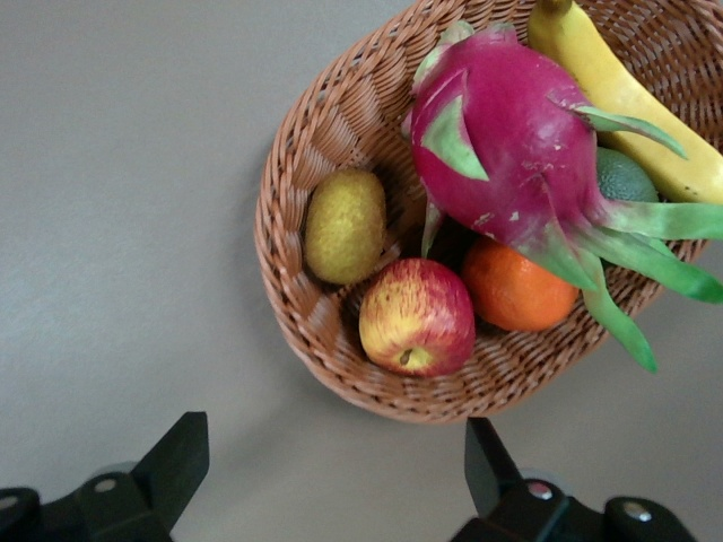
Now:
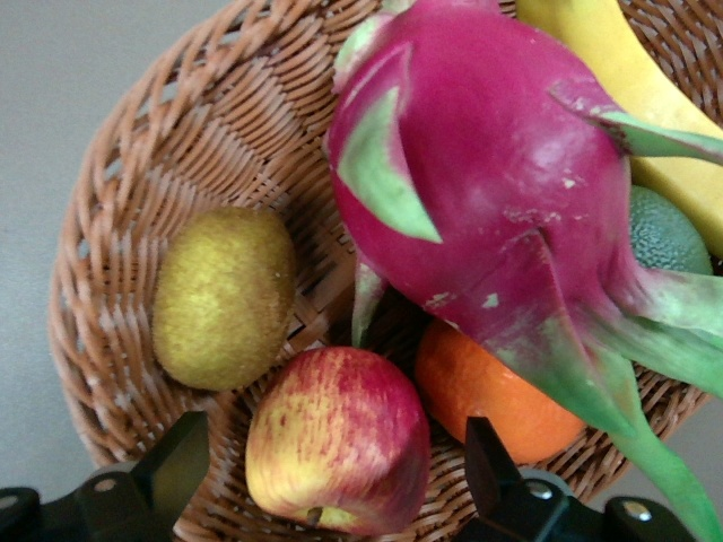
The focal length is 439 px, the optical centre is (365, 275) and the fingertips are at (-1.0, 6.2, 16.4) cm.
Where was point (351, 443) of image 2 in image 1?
[432, 306]
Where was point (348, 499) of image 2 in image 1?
[431, 338]
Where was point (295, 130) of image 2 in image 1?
[378, 118]
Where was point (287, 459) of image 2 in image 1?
[394, 317]
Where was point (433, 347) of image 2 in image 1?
[473, 259]
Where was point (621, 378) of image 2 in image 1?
[594, 268]
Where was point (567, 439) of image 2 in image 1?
[561, 312]
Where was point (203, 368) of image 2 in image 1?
[341, 266]
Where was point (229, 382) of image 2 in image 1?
[354, 275]
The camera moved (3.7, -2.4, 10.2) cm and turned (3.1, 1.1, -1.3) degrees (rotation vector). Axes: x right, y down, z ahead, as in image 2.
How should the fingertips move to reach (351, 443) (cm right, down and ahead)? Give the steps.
In image 1: (432, 306)
Lens distortion: small
Corrected for the turn = (432, 306) rotated by (-3.1, -1.1, 1.3) degrees = (423, 331)
Shift in y = 331 - 443 = -112 px
Pixels from centre = 331 - 275 = 56 px
Depth = (focal length · move down - pixels from centre · move ahead) / shift = (439 · (-2.4) - 56 · 10.2) / (-112) = (-1053.6 - 571.2) / (-112) = -1624.8 / (-112) = 14.5 cm
Right of the camera = (x - centre x) · depth / focal length = (351 - 365) · 14.5 / 439 = -0.5 cm
Down from the camera = (y - centre y) · depth / focal length = (443 - 275) · 14.5 / 439 = 5.5 cm
Offset = (right, down, depth) - fingertips = (-0.5, 5.5, 14.5) - (-1.0, 6.2, 16.4) = (0.5, -0.7, -1.9) cm
If I closed now, would that point be between the fingertips? yes
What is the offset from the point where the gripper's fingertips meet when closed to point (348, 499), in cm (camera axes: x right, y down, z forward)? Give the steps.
In image 1: (431, 338)
Lens distortion: small
Corrected for the turn = (431, 338) rotated by (-3.1, -1.1, 1.3) degrees = (421, 364)
Shift in y = 364 - 499 = -135 px
Pixels from centre = 364 - 275 = 89 px
Depth = (focal length · move down - pixels from centre · move ahead) / shift = (439 · (-2.4) - 89 · 10.2) / (-135) = (-1053.6 - 907.8) / (-135) = -1961.4 / (-135) = 14.5 cm
Right of the camera = (x - centre x) · depth / focal length = (348 - 365) · 14.5 / 439 = -0.6 cm
Down from the camera = (y - centre y) · depth / focal length = (499 - 275) · 14.5 / 439 = 7.4 cm
Offset = (right, down, depth) - fingertips = (-0.6, 7.4, 14.5) - (-1.0, 6.2, 16.4) = (0.4, 1.2, -1.9) cm
If I closed now, would that point be between the fingertips? maybe
